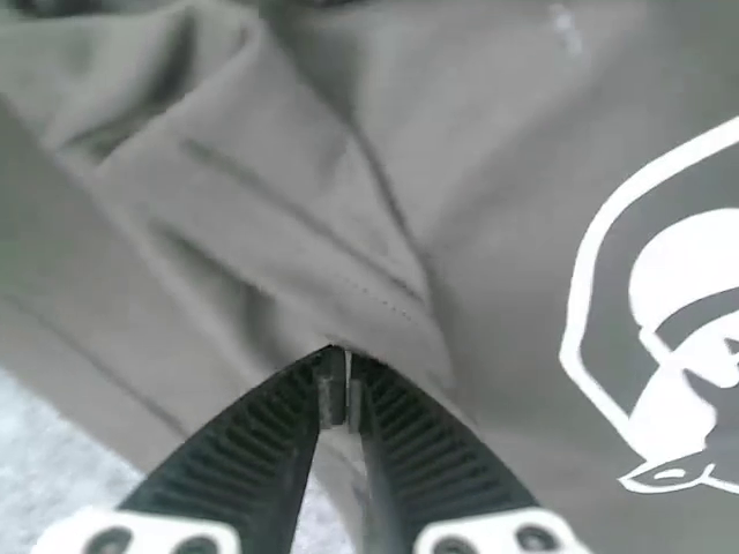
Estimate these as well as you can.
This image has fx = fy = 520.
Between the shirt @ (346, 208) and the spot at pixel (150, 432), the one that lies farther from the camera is the spot at pixel (150, 432).
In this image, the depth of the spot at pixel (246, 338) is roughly 5.2 inches.
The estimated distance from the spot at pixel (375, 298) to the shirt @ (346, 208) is 0.9 inches.
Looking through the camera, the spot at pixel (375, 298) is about 4.9 inches away.
